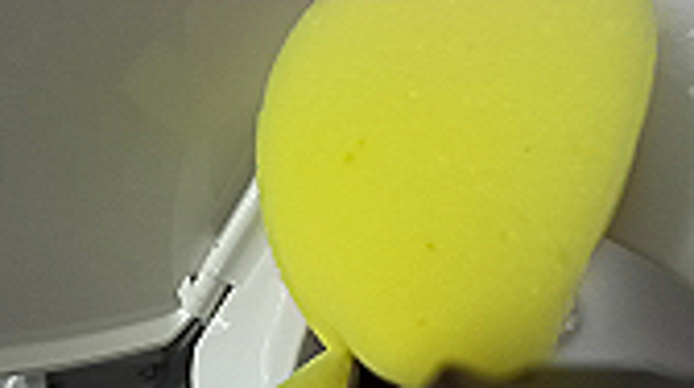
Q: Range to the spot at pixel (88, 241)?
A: Approx. 0.232 metres
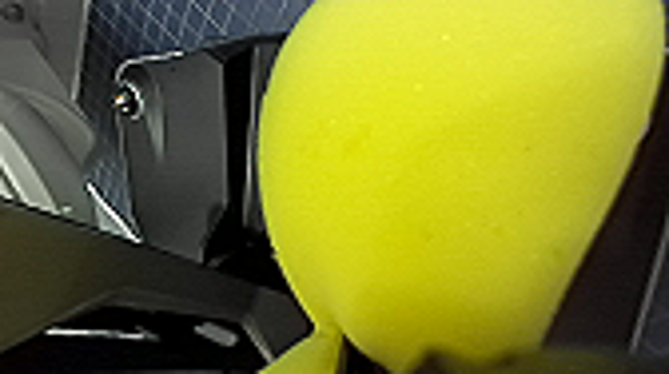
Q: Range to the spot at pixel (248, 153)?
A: Approx. 0.470 metres
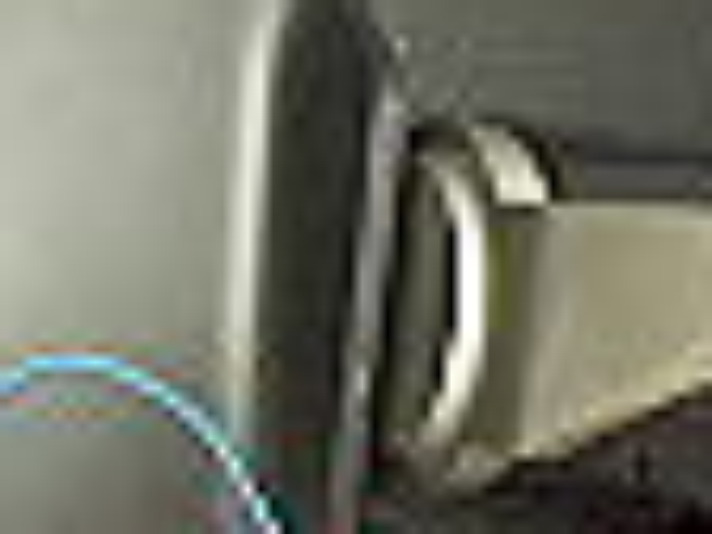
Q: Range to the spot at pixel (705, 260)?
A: Approx. 0.286 metres
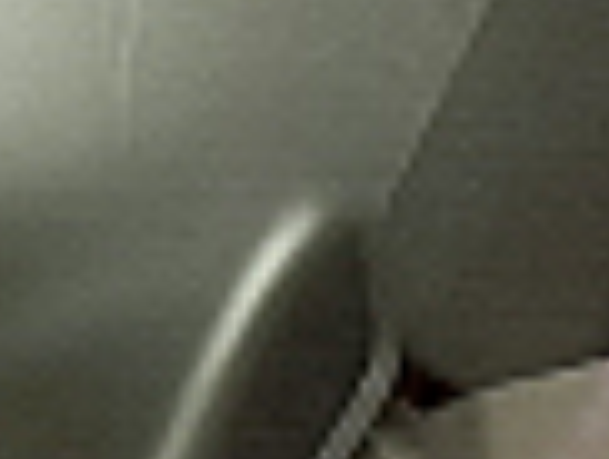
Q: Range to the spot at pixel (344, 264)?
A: Approx. 0.313 metres
